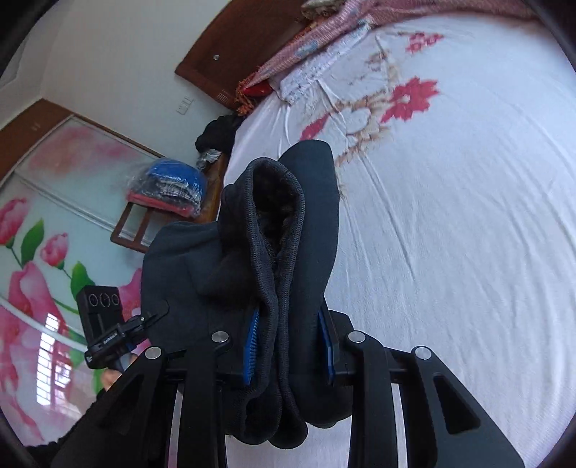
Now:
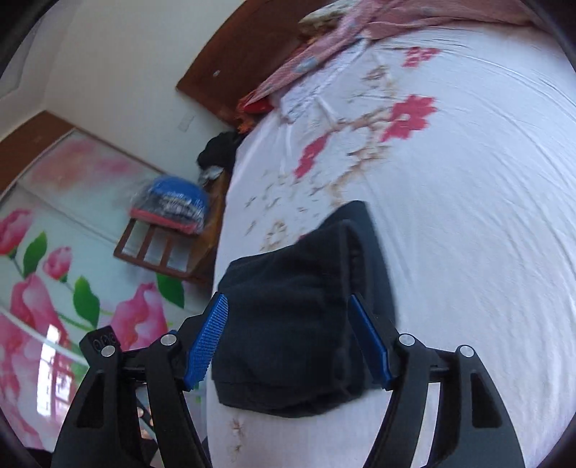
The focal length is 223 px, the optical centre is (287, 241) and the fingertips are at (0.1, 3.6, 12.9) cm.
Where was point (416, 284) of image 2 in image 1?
[415, 267]
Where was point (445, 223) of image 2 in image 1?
[447, 204]
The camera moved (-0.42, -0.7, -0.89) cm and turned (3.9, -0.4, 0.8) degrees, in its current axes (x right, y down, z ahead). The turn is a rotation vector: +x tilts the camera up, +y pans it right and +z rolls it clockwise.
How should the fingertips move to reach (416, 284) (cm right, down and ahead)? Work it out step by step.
Same point in image 1: (415, 267)
Lens distortion: too large to triangulate
Estimated depth ~ 18.4 cm
Right of the camera ~ 12.3 cm
Down from the camera ~ 4.1 cm
Offset = (right, down, depth) - fingertips = (12.3, 4.1, 18.4) - (0.1, 3.6, 12.9) = (12.2, 0.5, 5.5) cm
Would the fingertips close on that exact spot? no
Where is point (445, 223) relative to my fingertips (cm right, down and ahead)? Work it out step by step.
Same point in image 1: (447, 204)
Lens distortion: too large to triangulate
Estimated depth ~ 18.0 cm
Right of the camera ~ 15.8 cm
Down from the camera ~ -1.8 cm
Offset = (right, down, depth) - fingertips = (15.8, -1.8, 18.0) - (0.1, 3.6, 12.9) = (15.7, -5.4, 5.1) cm
Would the fingertips close on that exact spot? no
